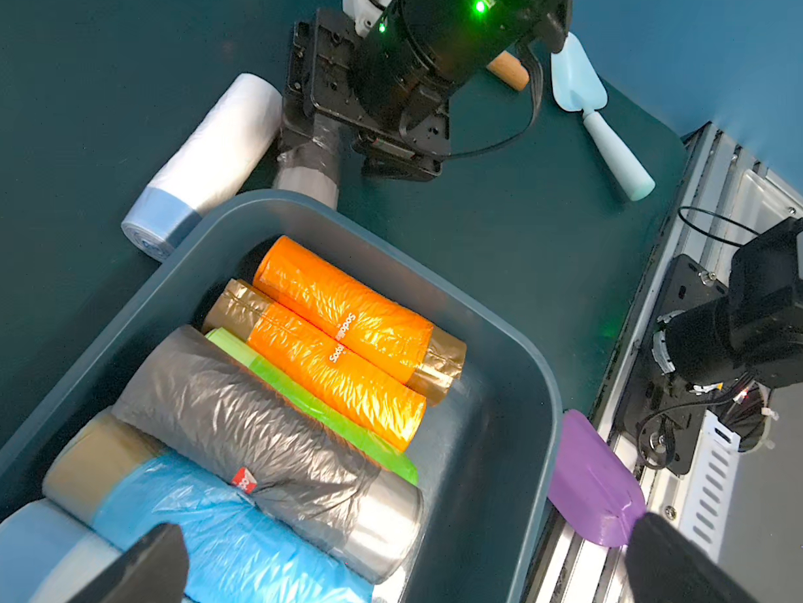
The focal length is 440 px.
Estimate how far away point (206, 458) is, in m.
0.198
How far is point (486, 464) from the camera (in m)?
0.309
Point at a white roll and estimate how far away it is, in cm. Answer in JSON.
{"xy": [221, 152], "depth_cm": 31.1}
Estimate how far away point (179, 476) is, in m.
0.197
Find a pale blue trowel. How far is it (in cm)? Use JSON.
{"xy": [574, 78], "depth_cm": 49.2}
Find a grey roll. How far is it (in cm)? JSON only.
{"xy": [195, 400], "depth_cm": 20.0}
